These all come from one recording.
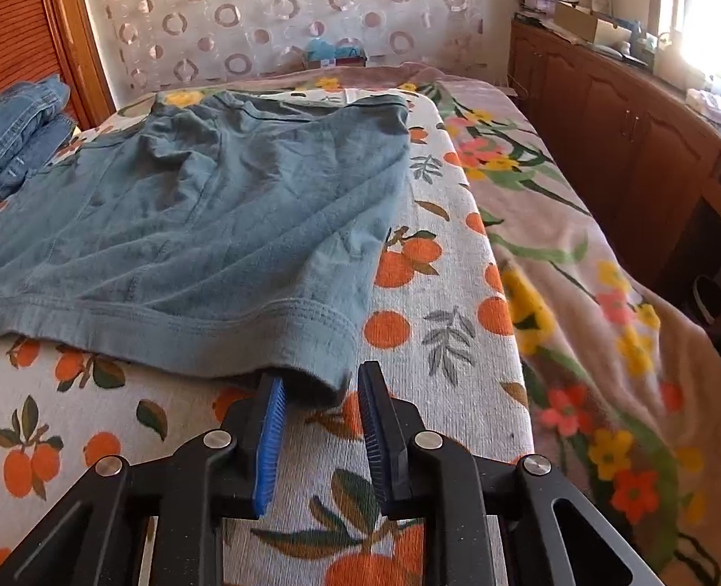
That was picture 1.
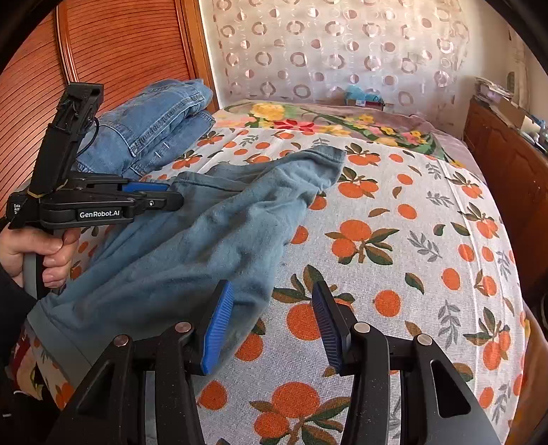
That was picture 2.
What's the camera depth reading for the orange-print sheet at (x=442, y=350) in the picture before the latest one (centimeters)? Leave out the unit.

15.3

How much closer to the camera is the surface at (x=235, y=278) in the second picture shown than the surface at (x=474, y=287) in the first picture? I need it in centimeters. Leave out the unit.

4.1

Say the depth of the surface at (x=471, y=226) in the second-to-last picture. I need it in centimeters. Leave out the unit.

20.4

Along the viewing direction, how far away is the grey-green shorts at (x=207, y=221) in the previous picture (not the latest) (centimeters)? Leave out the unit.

20.3

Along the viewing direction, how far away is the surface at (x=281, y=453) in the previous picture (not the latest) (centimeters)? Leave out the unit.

12.4

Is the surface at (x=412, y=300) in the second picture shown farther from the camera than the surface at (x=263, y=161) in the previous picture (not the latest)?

nope

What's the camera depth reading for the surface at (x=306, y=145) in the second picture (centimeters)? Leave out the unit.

28.9

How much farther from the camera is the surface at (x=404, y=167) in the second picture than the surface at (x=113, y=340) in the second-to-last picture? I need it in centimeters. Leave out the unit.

9.1

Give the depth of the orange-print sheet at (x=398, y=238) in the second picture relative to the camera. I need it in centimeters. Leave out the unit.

17.0

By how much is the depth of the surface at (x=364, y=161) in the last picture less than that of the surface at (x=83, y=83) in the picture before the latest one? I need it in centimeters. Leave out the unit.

67.6

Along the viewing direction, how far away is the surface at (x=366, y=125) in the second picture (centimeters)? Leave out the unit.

94.2

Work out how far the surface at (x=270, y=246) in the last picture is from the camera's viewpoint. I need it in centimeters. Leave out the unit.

14.6

